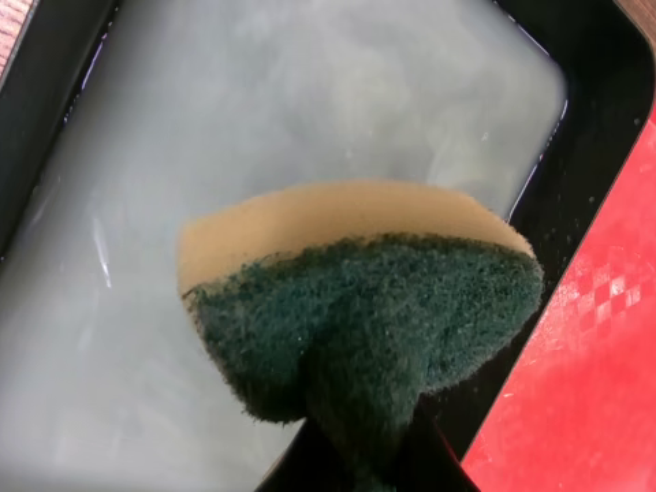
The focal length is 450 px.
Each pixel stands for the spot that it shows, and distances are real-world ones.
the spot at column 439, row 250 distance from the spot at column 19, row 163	12 cm
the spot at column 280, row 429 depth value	20 cm
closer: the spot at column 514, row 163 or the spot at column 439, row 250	The spot at column 439, row 250
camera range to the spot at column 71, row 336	16 cm
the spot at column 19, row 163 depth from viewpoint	13 cm
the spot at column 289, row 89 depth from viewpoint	16 cm
